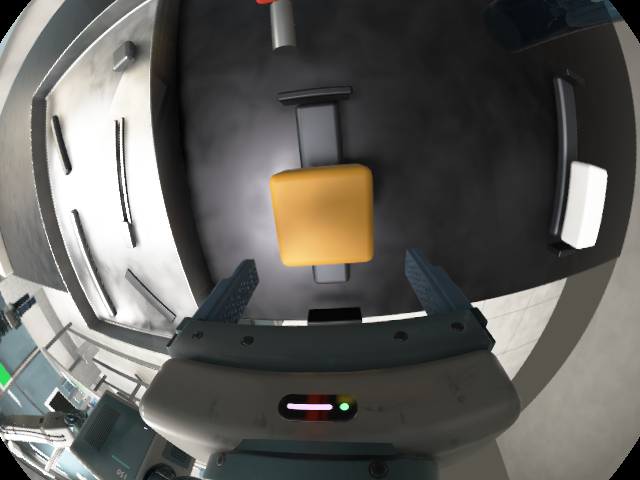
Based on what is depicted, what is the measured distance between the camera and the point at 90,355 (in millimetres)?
1930

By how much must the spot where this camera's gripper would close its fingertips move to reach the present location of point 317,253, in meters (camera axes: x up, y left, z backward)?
(0.008, 0.010, -0.032)

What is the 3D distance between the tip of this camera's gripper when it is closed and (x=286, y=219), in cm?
5.5

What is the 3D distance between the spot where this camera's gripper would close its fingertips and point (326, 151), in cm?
12.8

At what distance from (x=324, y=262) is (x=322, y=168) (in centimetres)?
8.1

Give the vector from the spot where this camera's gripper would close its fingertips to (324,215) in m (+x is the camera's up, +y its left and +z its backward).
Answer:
(0.039, 0.004, -0.020)

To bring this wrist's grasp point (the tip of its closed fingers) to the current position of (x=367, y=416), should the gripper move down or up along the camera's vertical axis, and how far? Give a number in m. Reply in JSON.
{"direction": "down", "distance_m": 0.021}

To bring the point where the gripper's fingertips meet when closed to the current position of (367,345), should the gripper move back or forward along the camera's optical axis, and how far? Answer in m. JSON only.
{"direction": "back", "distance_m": 0.100}

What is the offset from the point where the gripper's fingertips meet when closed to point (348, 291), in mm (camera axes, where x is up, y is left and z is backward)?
(-57, -34, -164)

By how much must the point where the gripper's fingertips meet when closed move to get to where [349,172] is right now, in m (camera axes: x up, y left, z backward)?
(0.072, -0.015, -0.006)

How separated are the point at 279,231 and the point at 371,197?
82 millimetres

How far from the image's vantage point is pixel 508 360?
5.392 feet

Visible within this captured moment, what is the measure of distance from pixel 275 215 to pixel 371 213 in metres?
0.080

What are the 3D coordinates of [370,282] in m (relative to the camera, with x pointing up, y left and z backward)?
(-0.062, -0.073, -0.319)

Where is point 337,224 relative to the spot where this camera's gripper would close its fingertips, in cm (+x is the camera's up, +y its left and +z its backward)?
(3.2, -0.7, -2.2)

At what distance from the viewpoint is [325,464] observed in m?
0.025

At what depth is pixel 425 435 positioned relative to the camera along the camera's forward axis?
32 millimetres

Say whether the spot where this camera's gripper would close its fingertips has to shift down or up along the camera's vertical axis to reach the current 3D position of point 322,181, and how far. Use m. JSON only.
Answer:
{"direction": "up", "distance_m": 0.065}

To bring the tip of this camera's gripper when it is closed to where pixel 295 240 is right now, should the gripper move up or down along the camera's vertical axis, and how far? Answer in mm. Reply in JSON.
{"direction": "up", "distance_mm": 19}

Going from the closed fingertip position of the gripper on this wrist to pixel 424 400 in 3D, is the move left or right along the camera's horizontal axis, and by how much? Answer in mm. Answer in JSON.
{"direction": "right", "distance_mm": 18}
